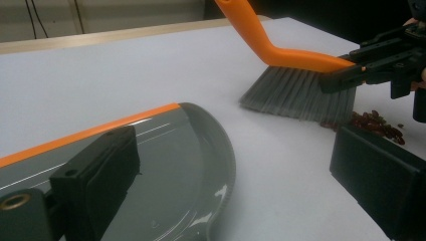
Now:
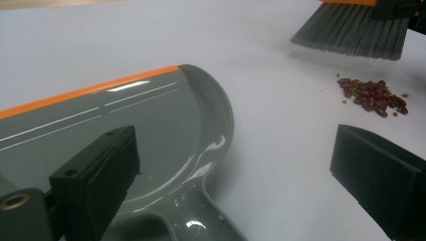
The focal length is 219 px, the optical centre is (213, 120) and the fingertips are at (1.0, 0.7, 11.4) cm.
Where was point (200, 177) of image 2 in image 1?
[204, 223]
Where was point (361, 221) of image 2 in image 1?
out of view
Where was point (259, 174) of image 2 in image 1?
[262, 215]
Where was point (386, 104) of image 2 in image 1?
[382, 135]
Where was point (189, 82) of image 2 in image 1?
[190, 120]
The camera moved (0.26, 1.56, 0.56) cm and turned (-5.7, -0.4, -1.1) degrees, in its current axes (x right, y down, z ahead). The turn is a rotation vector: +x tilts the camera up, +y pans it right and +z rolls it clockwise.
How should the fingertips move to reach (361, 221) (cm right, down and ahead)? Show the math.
Match in image 1: out of view, so can't triangulate
Depth by eye ≈ 15.8 cm
Right of the camera ≈ 10.8 cm
Down from the camera ≈ 7.4 cm
Offset = (right, down, depth) − fingertips = (10.8, 7.4, 15.8) − (1.0, 0.7, 11.4) = (9.8, 6.7, 4.4) cm
Between the fingers? no
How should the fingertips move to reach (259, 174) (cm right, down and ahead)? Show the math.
Match in image 1: (262, 215)
Lens distortion: small, but there's too little parallax to triangulate reliably
Depth by eye ≈ 17.2 cm
Right of the camera = (x − centre x) × depth ÷ focal length = (259 − 213) × 17.2 ÷ 219 = 3.6 cm
Down from the camera = (y − centre y) × depth ÷ focal length = (174 − 120) × 17.2 ÷ 219 = 4.2 cm
Offset = (right, down, depth) − fingertips = (3.6, 4.2, 17.2) − (1.0, 0.7, 11.4) = (2.6, 3.5, 5.8) cm
Between the fingers? no
